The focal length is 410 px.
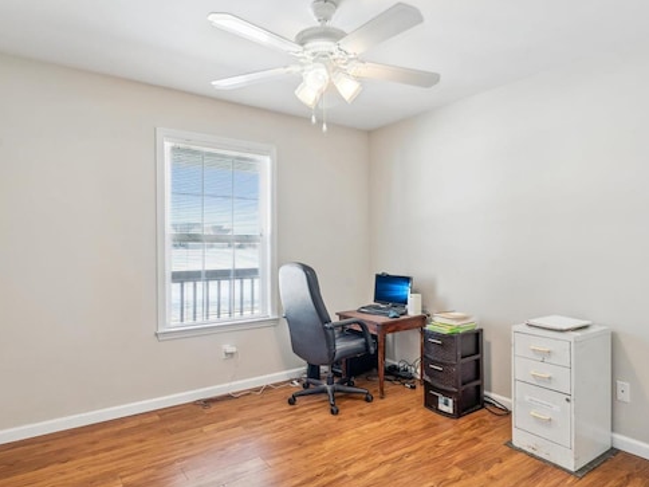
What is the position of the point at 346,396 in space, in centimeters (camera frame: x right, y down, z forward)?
(19, 126, 337)

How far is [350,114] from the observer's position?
382cm

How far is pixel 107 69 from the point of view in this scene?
9.67ft

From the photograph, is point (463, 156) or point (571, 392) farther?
point (463, 156)

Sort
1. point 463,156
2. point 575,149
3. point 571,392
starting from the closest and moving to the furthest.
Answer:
1. point 571,392
2. point 575,149
3. point 463,156

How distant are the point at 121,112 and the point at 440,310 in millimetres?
3006

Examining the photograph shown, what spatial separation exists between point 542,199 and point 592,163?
0.39 m

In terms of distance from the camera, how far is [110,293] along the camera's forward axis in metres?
3.09

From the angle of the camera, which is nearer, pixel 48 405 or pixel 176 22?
pixel 176 22

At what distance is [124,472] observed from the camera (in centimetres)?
237

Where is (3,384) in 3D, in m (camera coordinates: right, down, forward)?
(-2.02, 0.89, 2.77)

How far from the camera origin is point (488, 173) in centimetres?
316

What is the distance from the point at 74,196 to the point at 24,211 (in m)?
0.29

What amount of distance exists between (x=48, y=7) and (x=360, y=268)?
313 cm

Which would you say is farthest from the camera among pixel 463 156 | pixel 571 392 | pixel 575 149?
pixel 463 156

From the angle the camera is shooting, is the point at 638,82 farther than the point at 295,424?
No

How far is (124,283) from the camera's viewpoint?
3.13 m

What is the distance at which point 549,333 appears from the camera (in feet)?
7.54

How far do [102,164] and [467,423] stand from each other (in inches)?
125

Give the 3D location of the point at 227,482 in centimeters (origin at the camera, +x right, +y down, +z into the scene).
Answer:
(-51, 127, 222)

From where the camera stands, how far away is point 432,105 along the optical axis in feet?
11.5

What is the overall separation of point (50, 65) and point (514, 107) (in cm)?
326

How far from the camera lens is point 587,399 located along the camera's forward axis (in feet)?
7.29
